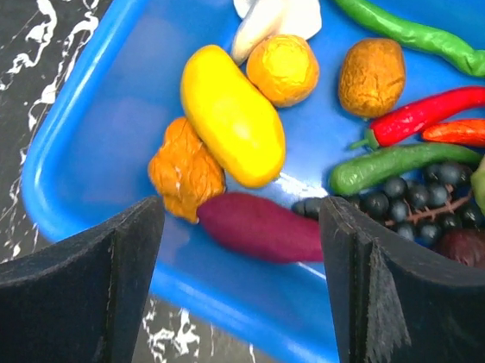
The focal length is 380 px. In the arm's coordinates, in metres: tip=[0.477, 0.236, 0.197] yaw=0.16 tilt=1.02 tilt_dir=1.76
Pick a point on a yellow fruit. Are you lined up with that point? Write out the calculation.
Yellow fruit: at (282, 70)
Going straight down, the gripper lands at: (256, 207)
Offset right in the picture ≈ 0.022 m
Offset up in the picture ≈ 0.104 m
Picture right, in the arm's axes = (cos(yaw), sin(yaw)) = (cos(0.16), sin(0.16)) = (0.987, 0.159)
Picture up, in the arm's axes = (-sin(yaw), cos(yaw)) = (-0.159, 0.987)
Move = offset right · picture right + offset up · picture up = 0.022 · (0.987, 0.159) + 0.104 · (-0.159, 0.987) = (0.005, 0.106) m
Goal = tip + move = (0.477, 0.236) + (0.005, 0.106) = (0.482, 0.342) m
Distance to move = √(0.005² + 0.106²) = 0.106 m
Lined up (within 0.02 m)? 0.106 ≥ 0.02, so no
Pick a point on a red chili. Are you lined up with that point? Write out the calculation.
Red chili: at (409, 119)
Going straight down, the gripper lands at: (256, 207)
Offset right in the picture ≈ 0.125 m
Offset up in the picture ≈ 0.071 m
Picture right, in the arm's axes = (cos(yaw), sin(yaw)) = (cos(0.16), sin(0.16)) = (0.987, 0.159)
Picture up, in the arm's axes = (-sin(yaw), cos(yaw)) = (-0.159, 0.987)
Move = offset right · picture right + offset up · picture up = 0.125 · (0.987, 0.159) + 0.071 · (-0.159, 0.987) = (0.112, 0.090) m
Goal = tip + move = (0.477, 0.236) + (0.112, 0.090) = (0.589, 0.326) m
Distance to move = √(0.112² + 0.090²) = 0.144 m
Lined up (within 0.02 m)? 0.144 ≥ 0.02, so no
